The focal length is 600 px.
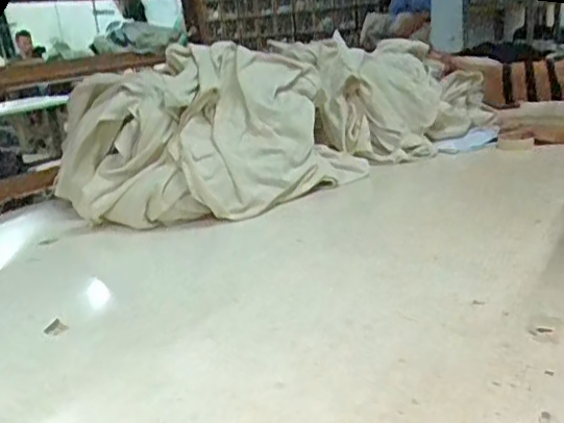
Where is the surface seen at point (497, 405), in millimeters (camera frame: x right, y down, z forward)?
(193, 174, 539)

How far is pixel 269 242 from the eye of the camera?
0.980m

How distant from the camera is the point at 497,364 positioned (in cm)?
58.9

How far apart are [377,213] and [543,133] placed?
645 mm

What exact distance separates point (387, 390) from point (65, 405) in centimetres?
32.4

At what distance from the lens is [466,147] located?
148.0 centimetres

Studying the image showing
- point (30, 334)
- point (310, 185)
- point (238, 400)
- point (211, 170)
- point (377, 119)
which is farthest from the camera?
point (377, 119)

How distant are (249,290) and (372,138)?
77.4 centimetres

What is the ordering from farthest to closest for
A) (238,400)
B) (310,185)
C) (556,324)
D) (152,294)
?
(310,185)
(152,294)
(556,324)
(238,400)

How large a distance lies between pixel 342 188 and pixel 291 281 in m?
0.447

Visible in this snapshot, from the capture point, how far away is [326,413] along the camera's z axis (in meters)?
0.548

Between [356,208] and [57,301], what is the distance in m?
0.552

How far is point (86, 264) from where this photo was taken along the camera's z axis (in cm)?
103.4

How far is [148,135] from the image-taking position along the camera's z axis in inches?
44.91

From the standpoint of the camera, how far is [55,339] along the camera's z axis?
29.52 inches

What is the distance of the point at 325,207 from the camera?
1156mm

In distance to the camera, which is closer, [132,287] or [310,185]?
[132,287]

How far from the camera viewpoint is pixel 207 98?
117.9 centimetres

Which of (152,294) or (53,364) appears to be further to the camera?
(152,294)

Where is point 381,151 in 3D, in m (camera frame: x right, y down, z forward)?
(0.238, -0.144, 1.445)

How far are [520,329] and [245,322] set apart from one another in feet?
1.032

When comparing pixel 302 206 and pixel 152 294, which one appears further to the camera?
pixel 302 206

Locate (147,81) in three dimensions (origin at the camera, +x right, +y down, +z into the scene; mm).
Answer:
(-270, -260, 1205)
